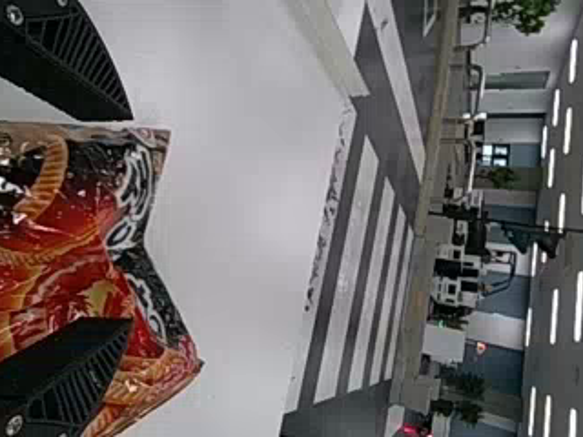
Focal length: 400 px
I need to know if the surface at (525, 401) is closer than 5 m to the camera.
no
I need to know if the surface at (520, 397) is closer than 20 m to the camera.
yes
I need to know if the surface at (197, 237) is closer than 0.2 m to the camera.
no
